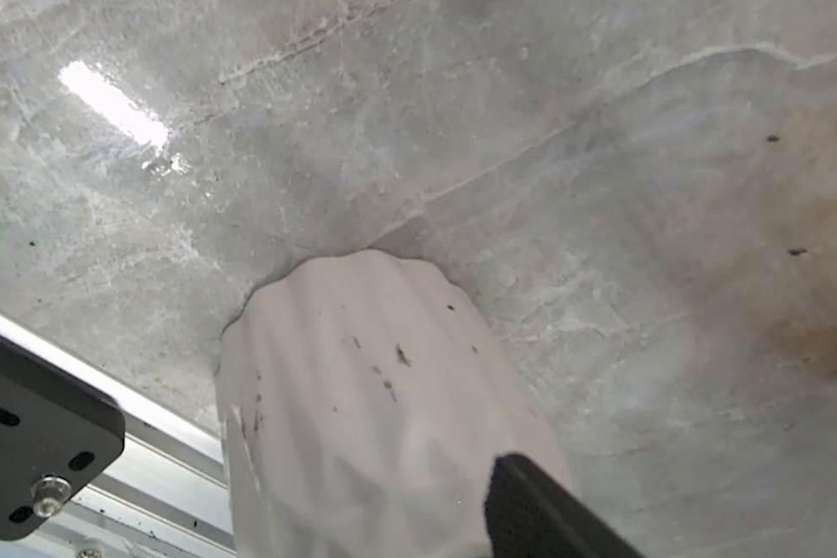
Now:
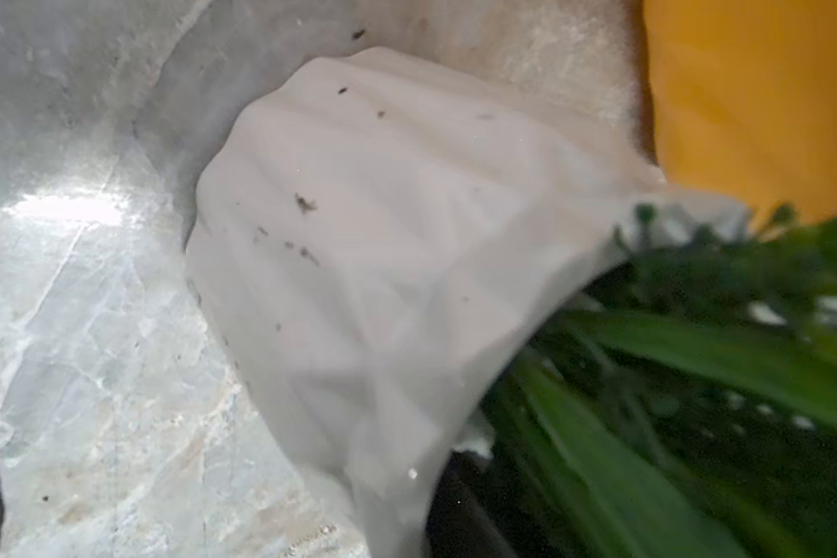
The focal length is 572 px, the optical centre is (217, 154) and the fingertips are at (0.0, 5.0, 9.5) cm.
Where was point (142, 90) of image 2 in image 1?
[628, 86]
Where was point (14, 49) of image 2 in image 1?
[590, 6]
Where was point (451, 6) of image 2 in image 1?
out of view
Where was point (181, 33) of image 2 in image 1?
[681, 63]
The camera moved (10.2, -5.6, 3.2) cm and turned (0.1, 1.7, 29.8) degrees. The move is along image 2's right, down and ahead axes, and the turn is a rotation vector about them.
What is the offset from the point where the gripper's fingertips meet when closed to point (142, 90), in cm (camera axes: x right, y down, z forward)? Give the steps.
Match in image 1: (628, 86)
Lens distortion: small
Corrected for the turn = (628, 86) rotated by (-0.1, -1.7, -29.8) degrees = (518, -99)
Disparity in x = 518 - 142 = 376 px
Pixels from centre = 518 - 217 = 301 px
Depth = (focal length * move right - pixels from centre * move ahead) / disparity = (572 * 10.2 - 301 * 3.2) / 376 = (5834.4 - 963.2) / 376 = 4871.2 / 376 = 13.0 cm
Right of the camera = (x - centre x) * depth / focal length = (142 - 217) * 13.0 / 572 = -1.7 cm
Down from the camera = (y - centre y) * depth / focal length = (90 - 154) * 13.0 / 572 = -1.5 cm
Offset = (right, down, depth) - fingertips = (-1.7, -1.5, 13.0) - (0.0, 5.0, 9.5) = (-1.7, -6.5, 3.5) cm
Between the fingers? no
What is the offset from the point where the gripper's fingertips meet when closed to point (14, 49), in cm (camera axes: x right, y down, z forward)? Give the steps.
Match in image 1: (590, 6)
Lens distortion: small
Corrected for the turn = (590, 6) rotated by (-0.1, -1.7, -29.8) degrees = (447, -149)
Disparity in x = 447 - 14 = 433 px
Pixels from centre = 447 - 217 = 230 px
Depth = (focal length * move right - pixels from centre * move ahead) / disparity = (572 * 10.2 - 230 * 3.2) / 433 = (5834.4 - 736) / 433 = 5098.4 / 433 = 11.8 cm
Right of the camera: about -4.2 cm
Down from the camera: about -2.0 cm
Offset = (right, down, depth) - fingertips = (-4.2, -2.0, 11.8) - (0.0, 5.0, 9.5) = (-4.2, -7.0, 2.3) cm
Between the fingers? no
